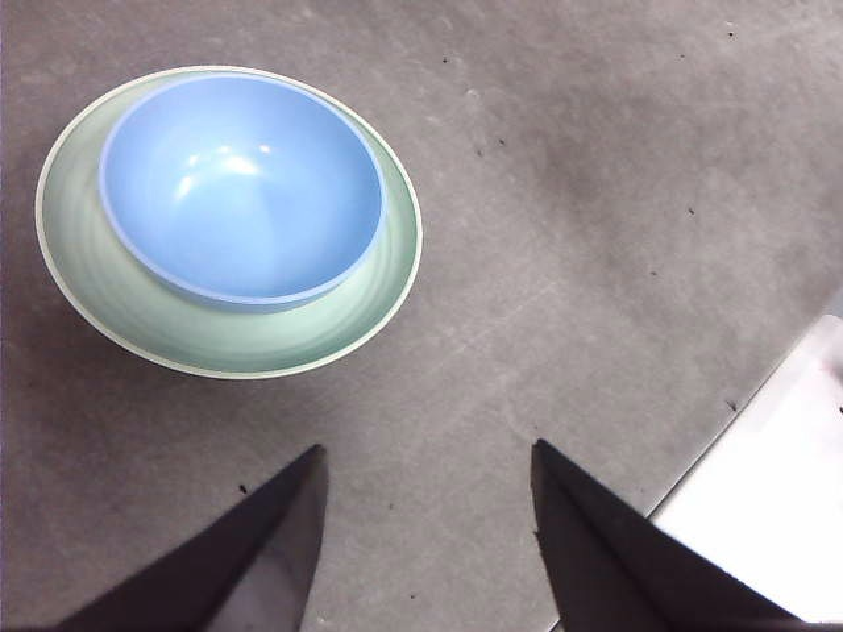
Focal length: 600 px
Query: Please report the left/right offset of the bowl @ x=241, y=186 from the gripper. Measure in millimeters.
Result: Roughly 113 millimeters left.
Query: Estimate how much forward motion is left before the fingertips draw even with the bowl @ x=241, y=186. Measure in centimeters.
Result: 25.3 centimeters along the approach axis.
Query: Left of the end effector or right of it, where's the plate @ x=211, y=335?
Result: Left, I think.
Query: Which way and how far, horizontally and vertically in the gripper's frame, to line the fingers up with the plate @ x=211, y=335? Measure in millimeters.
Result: Go 114 millimeters left and 46 millimeters down.
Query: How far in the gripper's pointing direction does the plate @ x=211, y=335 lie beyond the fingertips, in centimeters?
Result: Estimated 18.1 centimeters.
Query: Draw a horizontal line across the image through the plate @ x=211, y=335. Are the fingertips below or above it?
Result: In the image, the fingertips are below the plate @ x=211, y=335.
